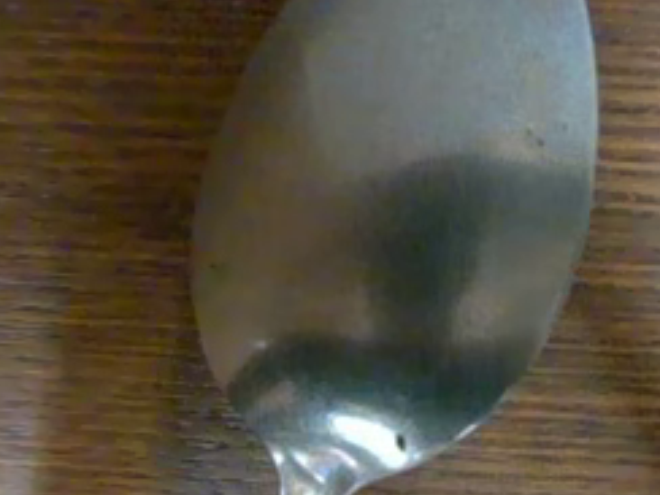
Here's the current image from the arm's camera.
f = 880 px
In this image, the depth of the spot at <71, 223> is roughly 79 millimeters.
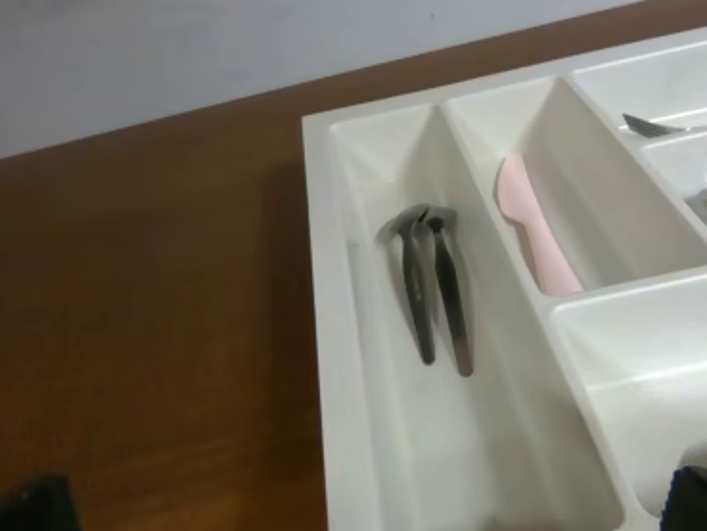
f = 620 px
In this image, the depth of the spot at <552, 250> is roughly 337 millimeters.
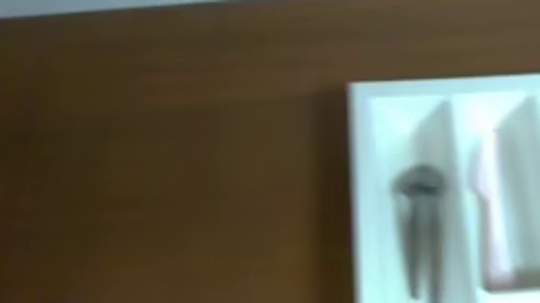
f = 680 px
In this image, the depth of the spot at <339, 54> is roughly 730 millimeters.
